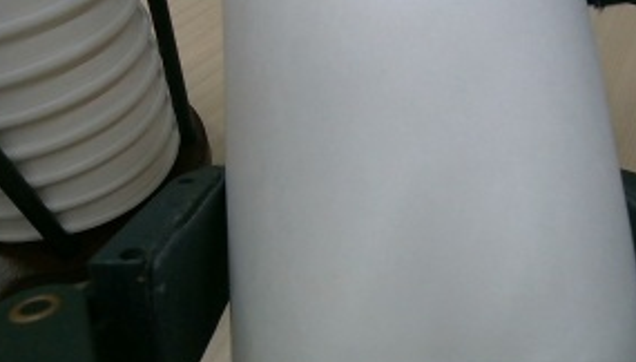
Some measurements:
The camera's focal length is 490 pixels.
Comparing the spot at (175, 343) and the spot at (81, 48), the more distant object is the spot at (81, 48).
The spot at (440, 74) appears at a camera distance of 63 mm.
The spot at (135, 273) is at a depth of 67 mm.
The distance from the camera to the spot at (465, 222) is 61 mm.
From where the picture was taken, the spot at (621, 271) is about 64 mm away.
